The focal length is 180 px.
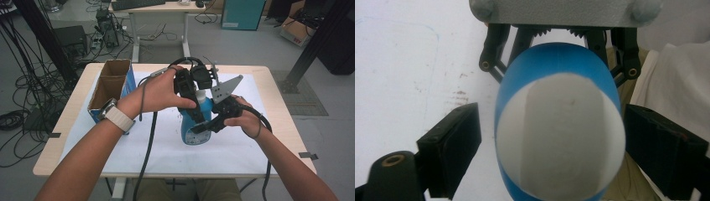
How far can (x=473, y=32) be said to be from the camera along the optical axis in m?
0.35

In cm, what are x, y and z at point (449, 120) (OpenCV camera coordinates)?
(-4.6, 1.1, 10.0)

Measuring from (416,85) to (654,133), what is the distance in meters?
0.39

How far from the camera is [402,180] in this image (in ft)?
0.21

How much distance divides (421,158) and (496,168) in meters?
0.28

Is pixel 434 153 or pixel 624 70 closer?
pixel 434 153

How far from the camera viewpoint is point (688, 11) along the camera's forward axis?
3.498ft

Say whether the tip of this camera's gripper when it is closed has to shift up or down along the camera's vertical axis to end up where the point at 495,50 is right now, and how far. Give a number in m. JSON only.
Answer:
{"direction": "up", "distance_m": 0.038}

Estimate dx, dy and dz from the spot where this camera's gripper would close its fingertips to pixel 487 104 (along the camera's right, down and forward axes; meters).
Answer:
(-0.095, -0.001, 0.234)

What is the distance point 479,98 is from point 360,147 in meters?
0.24

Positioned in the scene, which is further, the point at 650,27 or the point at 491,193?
the point at 650,27

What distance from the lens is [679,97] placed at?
34.7 cm

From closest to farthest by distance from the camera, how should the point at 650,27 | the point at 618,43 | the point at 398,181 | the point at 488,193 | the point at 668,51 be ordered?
the point at 398,181 → the point at 618,43 → the point at 488,193 → the point at 668,51 → the point at 650,27

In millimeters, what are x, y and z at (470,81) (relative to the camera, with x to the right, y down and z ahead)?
(-120, -37, 349)

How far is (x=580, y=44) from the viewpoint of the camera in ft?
1.16

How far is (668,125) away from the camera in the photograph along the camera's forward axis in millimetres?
91

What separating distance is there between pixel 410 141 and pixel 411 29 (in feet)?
0.71

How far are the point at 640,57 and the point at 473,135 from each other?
1.537 feet

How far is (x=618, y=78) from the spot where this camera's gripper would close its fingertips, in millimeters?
49

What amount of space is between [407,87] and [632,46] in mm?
389

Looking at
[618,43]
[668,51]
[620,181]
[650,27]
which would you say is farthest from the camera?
[650,27]

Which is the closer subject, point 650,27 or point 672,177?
point 672,177

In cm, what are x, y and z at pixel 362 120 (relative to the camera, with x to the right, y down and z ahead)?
(-32.7, 3.7, 34.6)

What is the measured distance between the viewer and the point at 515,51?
0.333 ft

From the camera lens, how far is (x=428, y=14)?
0.35 metres

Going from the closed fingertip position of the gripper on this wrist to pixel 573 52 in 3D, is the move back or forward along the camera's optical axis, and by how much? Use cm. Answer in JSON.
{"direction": "back", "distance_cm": 3.9}

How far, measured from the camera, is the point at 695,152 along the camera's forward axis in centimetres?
7.6
